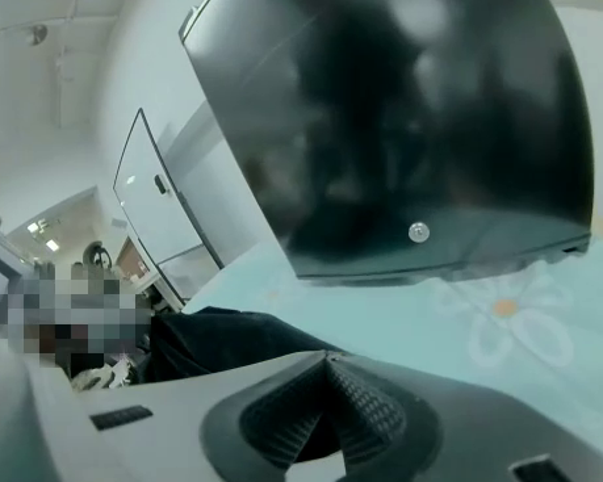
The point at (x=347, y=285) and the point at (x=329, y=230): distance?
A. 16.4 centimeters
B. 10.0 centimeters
B.
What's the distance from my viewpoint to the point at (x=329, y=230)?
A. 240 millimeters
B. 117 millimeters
A.
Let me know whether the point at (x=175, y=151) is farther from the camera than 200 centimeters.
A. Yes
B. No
B.
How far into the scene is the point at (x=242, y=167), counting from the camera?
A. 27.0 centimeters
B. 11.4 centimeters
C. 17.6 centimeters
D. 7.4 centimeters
A.
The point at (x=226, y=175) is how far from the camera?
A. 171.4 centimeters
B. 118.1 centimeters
B.
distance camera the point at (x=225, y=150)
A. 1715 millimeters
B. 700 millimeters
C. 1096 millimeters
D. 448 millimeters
C.
